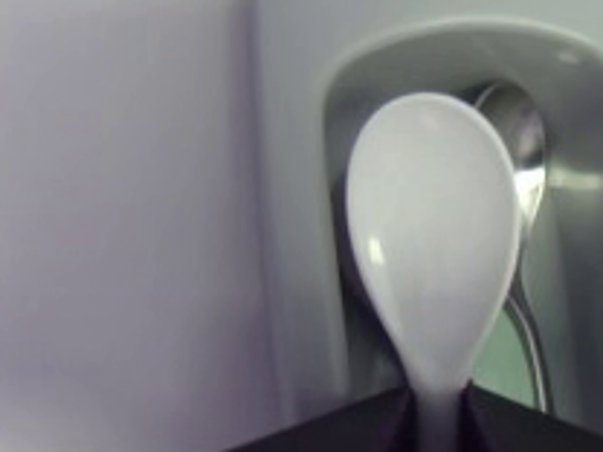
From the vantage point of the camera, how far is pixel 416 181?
0.104m

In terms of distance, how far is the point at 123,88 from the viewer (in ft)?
0.476

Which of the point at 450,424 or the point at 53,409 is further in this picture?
the point at 53,409

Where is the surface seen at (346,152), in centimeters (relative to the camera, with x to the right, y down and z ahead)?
(0.8, -1.4, 12.1)

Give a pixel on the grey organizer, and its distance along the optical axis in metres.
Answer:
(288,85), 0.114 metres

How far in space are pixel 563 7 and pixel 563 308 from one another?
6.4 centimetres

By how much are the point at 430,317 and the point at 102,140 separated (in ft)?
0.276

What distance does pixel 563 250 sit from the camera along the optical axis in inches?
5.24

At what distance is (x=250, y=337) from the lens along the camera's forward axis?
5.38 inches

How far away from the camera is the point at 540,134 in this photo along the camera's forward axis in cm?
13.0

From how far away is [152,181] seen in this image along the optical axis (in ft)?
0.464

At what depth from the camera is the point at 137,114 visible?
144 mm

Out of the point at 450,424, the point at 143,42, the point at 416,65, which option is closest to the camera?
the point at 450,424

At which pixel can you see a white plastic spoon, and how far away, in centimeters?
(427, 236), 10.2 centimeters

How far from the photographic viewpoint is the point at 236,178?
0.143 m

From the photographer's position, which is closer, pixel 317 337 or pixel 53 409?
pixel 317 337

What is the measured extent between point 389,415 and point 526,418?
0.017m

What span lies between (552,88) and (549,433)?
0.078m

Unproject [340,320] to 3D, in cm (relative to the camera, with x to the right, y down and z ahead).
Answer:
(0.6, 1.5, 10.5)
